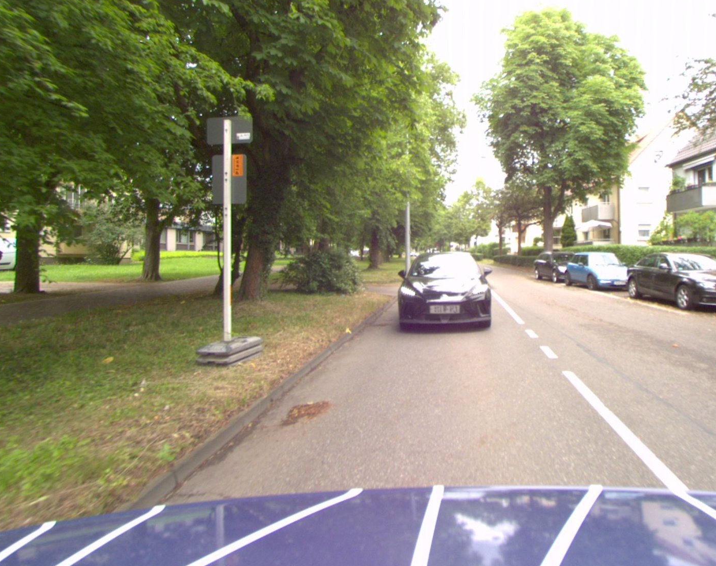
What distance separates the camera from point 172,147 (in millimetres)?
6420

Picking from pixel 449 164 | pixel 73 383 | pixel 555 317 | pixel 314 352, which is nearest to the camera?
pixel 73 383

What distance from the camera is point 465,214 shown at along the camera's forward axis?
74013 millimetres

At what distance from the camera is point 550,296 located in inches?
590

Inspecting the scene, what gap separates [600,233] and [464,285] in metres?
33.7

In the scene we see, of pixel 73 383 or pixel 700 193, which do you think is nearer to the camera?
pixel 73 383

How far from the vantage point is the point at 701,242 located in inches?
930

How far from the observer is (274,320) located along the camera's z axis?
32.8 ft

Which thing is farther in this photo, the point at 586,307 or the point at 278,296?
the point at 278,296

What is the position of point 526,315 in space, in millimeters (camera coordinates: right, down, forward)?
(4211, 811, 10980)

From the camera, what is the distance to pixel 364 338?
9.23 meters

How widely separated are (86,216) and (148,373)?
7.56 ft

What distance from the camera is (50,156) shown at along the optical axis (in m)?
4.97

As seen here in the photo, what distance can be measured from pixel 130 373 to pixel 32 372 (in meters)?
1.20

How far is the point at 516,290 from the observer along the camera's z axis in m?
17.5

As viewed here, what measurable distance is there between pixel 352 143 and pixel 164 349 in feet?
19.0

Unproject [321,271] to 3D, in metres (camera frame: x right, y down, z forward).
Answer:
(-0.98, -0.39, 15.36)

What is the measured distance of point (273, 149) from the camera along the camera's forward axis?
31.8ft

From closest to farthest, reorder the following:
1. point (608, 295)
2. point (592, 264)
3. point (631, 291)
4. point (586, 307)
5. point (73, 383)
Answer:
point (73, 383) → point (586, 307) → point (631, 291) → point (608, 295) → point (592, 264)

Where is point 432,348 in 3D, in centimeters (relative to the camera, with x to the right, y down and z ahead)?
(134, 111, 793)

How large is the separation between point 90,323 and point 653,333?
1089 cm

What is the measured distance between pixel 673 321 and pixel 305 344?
312 inches
